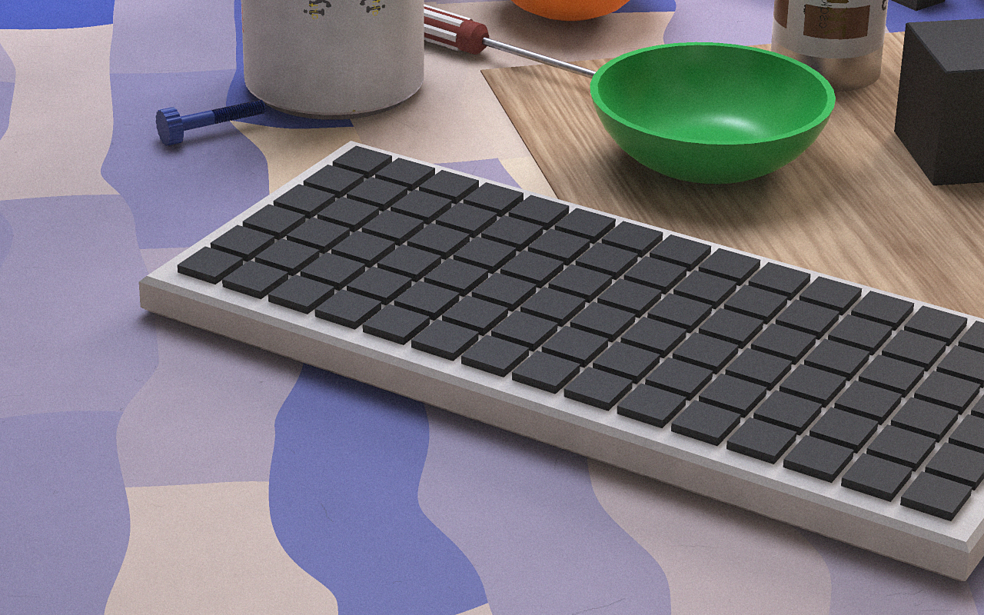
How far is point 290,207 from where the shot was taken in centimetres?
87.4

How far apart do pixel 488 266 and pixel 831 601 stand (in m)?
0.195

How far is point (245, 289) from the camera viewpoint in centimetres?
82.2

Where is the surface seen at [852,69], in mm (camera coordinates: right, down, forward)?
(149, -98, 1004)

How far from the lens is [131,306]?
84.4cm

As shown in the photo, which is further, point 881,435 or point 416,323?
point 416,323

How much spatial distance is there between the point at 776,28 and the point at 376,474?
13.53 inches

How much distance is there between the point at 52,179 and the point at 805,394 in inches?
12.62

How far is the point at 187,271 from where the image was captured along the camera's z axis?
2.732 feet

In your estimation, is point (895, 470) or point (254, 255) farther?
point (254, 255)

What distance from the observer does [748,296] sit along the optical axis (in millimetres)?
821

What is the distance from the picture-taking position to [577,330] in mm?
799

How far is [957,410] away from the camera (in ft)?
2.504

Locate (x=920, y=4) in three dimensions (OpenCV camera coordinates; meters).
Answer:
(0.191, -0.135, 1.086)

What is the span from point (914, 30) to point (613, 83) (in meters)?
0.118

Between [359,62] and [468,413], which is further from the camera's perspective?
[359,62]

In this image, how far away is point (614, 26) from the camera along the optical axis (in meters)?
1.066
